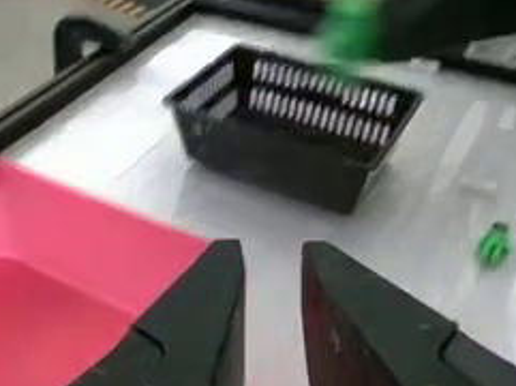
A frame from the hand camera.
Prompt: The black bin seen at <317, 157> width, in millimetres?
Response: About 164 millimetres across.

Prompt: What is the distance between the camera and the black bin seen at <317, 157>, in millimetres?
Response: Approximately 436 millimetres.

